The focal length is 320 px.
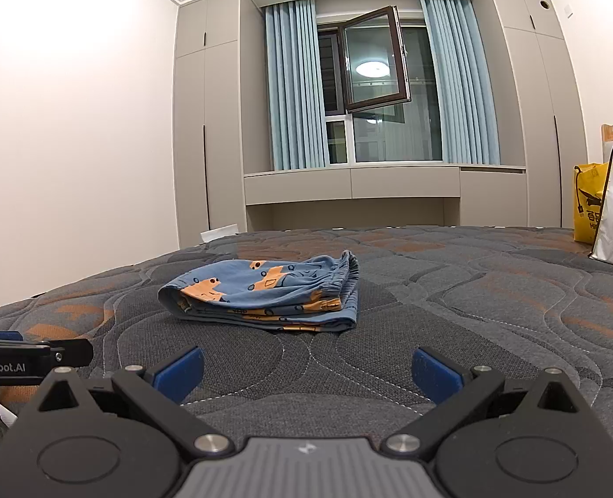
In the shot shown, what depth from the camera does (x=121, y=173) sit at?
1.699 metres

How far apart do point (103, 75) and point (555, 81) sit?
112.12 inches

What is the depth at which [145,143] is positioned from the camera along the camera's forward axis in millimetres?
1882

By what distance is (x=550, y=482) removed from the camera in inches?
1.33

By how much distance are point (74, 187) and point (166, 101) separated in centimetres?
99.8

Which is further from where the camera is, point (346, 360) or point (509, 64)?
point (509, 64)

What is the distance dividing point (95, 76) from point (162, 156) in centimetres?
78.4

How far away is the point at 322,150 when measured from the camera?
237.7cm

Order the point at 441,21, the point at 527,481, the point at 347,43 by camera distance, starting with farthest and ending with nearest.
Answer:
the point at 347,43 > the point at 441,21 > the point at 527,481

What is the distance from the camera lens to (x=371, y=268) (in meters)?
0.606

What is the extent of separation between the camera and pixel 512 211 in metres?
1.716

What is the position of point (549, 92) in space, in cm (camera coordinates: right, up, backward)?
(158.9, 106.4, -152.6)

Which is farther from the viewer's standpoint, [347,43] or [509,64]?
[347,43]

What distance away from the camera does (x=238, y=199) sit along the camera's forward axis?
2.097 m

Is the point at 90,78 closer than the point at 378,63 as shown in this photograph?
Yes

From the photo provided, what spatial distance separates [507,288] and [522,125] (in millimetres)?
1813

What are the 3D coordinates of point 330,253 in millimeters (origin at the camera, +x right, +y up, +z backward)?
(62, -12, -826)

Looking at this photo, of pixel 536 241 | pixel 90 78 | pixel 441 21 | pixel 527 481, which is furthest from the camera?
pixel 441 21

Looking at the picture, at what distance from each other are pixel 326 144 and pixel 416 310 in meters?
2.186

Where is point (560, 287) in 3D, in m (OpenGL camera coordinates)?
(0.397, -0.054, -0.394)

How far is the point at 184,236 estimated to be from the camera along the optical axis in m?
2.231

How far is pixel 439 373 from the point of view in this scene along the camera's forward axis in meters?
0.101

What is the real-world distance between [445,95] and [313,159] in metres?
1.136
